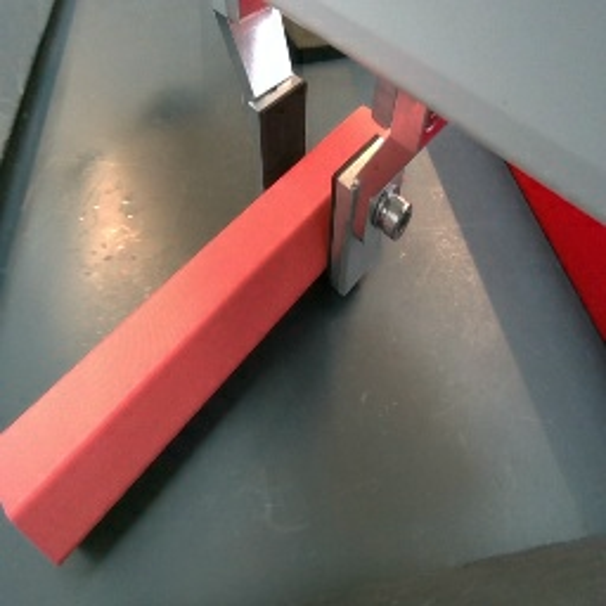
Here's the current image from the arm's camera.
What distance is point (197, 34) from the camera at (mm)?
235 millimeters or so.
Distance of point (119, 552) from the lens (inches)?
Roughly 4.2 inches from the viewpoint.
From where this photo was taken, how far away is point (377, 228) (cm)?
13.3 centimeters, roughly.
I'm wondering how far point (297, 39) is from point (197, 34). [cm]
My estimate is 6.7 centimeters.
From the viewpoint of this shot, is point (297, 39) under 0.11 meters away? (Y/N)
N.
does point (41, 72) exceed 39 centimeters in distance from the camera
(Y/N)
N.
